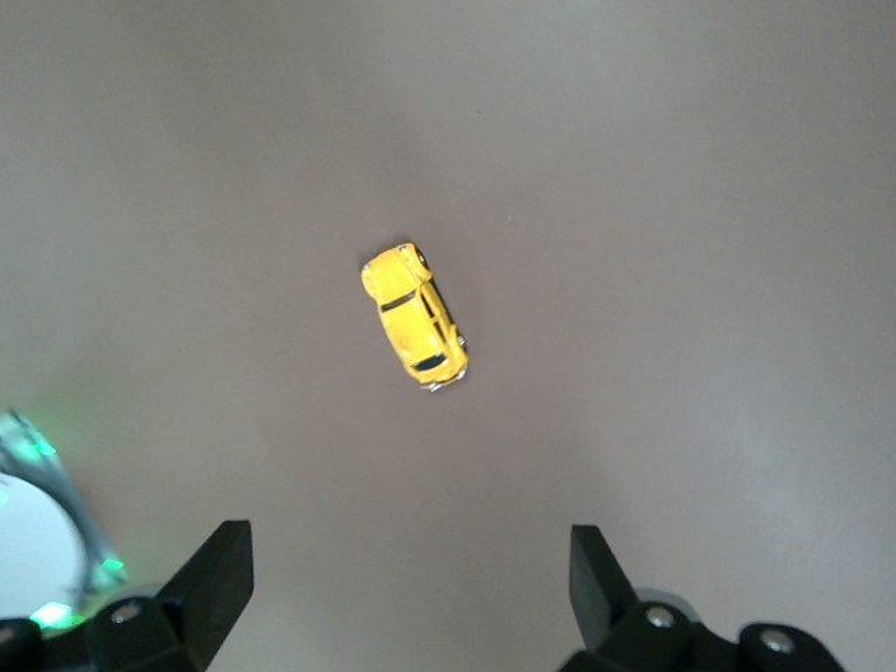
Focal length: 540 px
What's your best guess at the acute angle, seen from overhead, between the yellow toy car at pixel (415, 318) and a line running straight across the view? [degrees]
61
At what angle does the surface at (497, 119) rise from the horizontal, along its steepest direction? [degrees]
0
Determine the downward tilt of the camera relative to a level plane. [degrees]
73
